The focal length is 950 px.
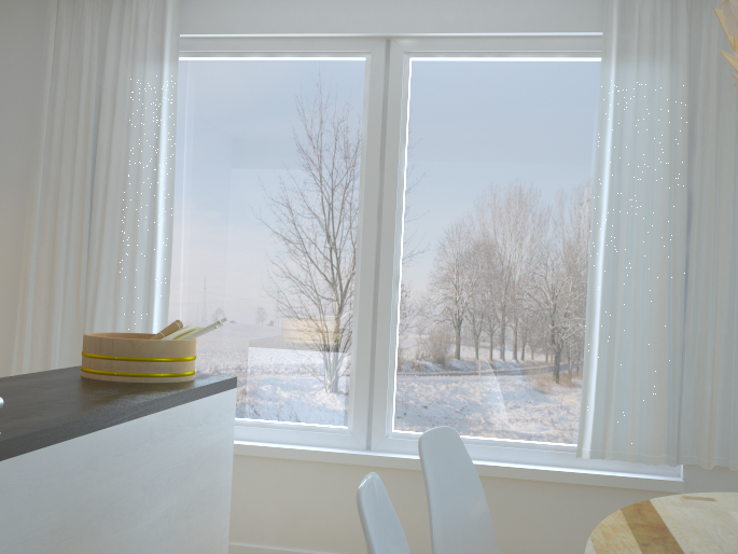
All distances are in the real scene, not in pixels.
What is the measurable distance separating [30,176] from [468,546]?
294 centimetres

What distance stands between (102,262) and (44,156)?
620 millimetres

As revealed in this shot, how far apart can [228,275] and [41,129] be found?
115 cm

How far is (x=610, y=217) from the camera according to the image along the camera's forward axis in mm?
4128

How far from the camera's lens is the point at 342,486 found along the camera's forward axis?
4.36 meters

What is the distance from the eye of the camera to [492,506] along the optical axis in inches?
167

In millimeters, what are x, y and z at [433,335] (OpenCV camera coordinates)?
(296, 269, 4404)

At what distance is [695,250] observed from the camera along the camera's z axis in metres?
4.06

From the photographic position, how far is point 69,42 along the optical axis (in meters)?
4.57

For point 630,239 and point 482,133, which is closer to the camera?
point 630,239

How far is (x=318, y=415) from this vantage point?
4478mm

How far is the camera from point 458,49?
4382 millimetres

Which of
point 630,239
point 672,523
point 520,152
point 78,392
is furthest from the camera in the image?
point 520,152

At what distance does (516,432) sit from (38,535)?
2.72 metres

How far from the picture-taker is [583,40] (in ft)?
14.1

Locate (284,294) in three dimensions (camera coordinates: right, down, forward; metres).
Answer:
(-0.40, 0.08, 4.51)

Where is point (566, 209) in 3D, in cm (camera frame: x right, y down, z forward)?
(88, -30, 433)

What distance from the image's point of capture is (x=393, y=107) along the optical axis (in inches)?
174

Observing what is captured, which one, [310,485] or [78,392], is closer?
[78,392]

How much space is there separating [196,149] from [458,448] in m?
2.39

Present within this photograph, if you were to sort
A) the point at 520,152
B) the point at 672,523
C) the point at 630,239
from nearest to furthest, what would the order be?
the point at 672,523, the point at 630,239, the point at 520,152

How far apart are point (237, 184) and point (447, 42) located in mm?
1192

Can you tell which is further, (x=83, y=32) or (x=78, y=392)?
(x=83, y=32)
